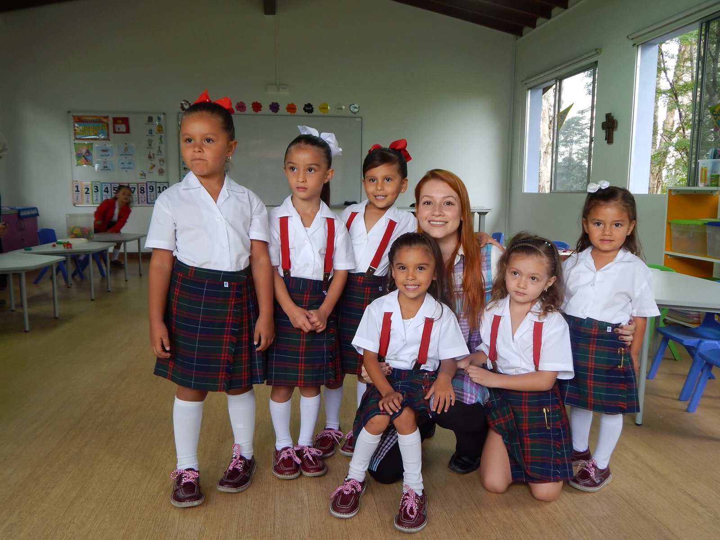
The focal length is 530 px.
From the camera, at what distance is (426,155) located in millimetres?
7398

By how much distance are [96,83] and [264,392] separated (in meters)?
5.97

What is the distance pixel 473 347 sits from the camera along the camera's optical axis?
1775 mm

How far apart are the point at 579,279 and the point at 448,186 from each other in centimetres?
52

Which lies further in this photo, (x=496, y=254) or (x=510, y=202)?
(x=510, y=202)

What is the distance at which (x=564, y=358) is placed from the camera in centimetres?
159

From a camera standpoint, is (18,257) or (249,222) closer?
(249,222)

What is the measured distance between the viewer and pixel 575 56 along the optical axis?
5816 millimetres

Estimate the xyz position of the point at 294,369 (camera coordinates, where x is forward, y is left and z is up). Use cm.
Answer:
(169, 21, -31)

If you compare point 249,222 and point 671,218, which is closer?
point 249,222

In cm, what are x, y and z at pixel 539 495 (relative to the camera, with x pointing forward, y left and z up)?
(161, -54, -68)

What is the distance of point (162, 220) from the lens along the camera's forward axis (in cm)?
149

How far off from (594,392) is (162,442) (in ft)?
4.97

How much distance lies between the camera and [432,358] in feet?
5.34

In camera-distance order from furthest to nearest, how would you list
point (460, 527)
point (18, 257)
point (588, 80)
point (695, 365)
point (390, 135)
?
point (390, 135) → point (588, 80) → point (18, 257) → point (695, 365) → point (460, 527)

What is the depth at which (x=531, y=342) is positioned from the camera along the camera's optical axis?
1622 mm

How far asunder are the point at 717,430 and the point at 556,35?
5349 millimetres

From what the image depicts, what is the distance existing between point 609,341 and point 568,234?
4.61 meters

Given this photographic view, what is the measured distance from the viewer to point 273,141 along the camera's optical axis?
7109mm

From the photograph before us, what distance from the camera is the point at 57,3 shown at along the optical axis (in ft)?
21.8

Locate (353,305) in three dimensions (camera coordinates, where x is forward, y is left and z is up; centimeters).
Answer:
(182, 2, -12)

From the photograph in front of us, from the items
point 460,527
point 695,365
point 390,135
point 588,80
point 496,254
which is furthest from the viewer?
point 390,135

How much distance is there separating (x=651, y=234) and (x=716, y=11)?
5.78ft
